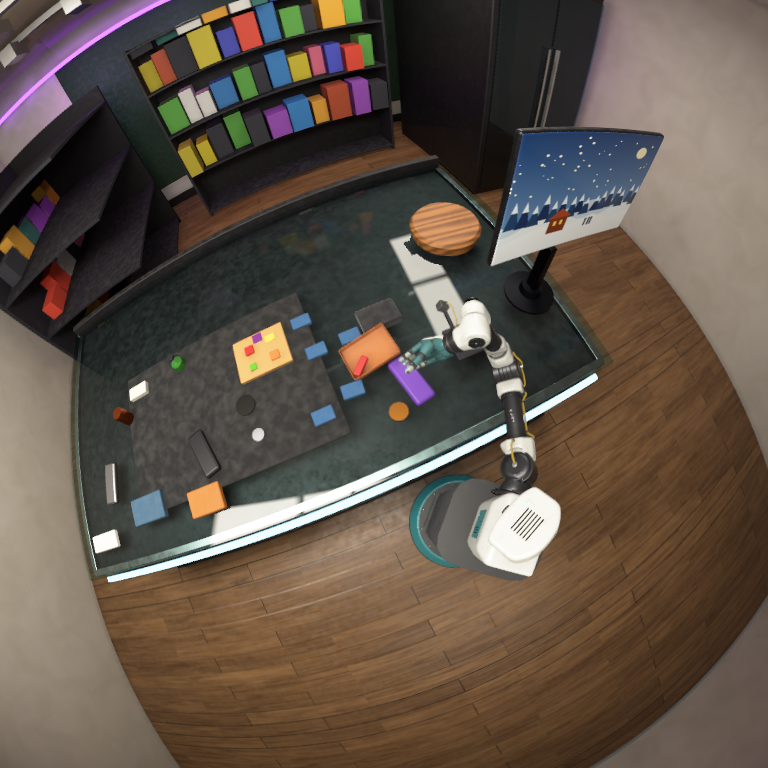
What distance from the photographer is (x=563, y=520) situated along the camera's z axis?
6.118 feet

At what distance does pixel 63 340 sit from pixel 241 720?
382.0cm

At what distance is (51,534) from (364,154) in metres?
5.355

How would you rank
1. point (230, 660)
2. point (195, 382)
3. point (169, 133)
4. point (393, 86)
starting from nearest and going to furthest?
point (195, 382), point (230, 660), point (169, 133), point (393, 86)

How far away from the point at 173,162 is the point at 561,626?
618.1 centimetres

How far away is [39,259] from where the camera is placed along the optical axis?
1552mm

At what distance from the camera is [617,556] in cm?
170.7

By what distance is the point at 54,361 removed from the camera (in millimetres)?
2397

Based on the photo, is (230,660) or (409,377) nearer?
(409,377)

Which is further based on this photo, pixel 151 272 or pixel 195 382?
pixel 151 272

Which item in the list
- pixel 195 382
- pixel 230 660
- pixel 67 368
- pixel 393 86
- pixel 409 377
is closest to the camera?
pixel 409 377

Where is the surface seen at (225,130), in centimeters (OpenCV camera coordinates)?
(-171.6, -274.4, 255.1)

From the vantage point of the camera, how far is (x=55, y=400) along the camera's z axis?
7.503 feet

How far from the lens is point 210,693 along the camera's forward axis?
1.495 metres

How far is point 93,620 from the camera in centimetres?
157.1

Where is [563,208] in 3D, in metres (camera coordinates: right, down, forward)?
(0.596, -0.583, 0.880)

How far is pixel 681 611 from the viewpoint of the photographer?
1409mm

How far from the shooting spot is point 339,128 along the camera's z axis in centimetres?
328.9

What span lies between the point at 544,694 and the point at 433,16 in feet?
18.405

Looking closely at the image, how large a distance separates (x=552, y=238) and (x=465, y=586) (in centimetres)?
196.5

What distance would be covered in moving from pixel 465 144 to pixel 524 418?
9.959ft

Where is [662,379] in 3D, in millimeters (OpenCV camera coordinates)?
(2395, -39, 2141)
